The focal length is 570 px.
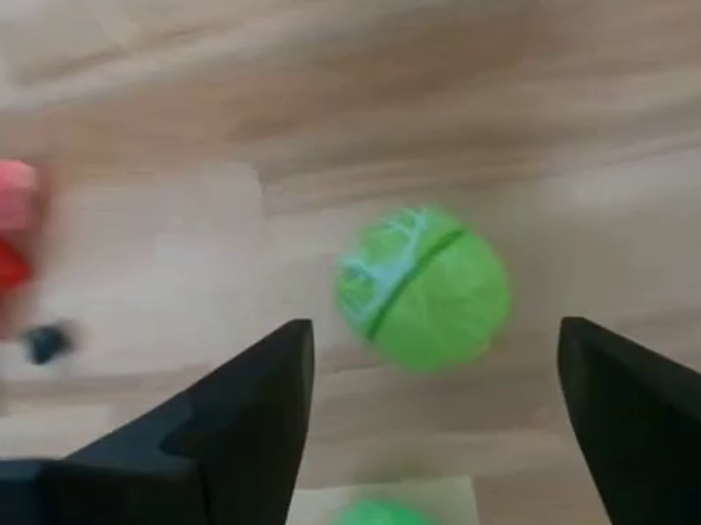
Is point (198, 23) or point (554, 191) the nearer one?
point (554, 191)

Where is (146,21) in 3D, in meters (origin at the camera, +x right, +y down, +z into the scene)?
(-0.077, -0.092, 0.218)

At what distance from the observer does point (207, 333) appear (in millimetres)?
228

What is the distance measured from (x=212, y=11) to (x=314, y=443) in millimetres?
168

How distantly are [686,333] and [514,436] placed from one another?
0.069 meters

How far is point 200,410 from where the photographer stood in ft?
0.233

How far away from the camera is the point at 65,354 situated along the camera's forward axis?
247 millimetres

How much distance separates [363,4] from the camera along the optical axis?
195 millimetres

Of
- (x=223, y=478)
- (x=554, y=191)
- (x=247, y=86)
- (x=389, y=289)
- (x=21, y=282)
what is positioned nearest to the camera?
(x=223, y=478)

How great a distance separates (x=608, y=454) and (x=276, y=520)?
0.051m

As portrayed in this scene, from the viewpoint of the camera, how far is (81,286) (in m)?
0.241

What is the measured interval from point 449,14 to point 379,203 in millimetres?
69

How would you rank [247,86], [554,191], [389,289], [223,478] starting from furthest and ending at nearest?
1. [247,86]
2. [554,191]
3. [389,289]
4. [223,478]

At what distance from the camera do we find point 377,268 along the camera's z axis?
0.163 m

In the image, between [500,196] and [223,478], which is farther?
[500,196]

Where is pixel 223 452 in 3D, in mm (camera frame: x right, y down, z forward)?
(-14, 21, 65)

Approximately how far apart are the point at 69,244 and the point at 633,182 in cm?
21.8

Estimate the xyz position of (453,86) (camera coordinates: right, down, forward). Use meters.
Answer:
(0.035, -0.061, 0.193)

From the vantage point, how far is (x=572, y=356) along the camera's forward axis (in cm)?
9.5

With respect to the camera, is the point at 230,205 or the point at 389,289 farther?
the point at 230,205

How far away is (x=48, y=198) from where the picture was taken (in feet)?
0.788

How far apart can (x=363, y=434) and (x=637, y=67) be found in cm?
16.2

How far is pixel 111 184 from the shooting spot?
231 millimetres
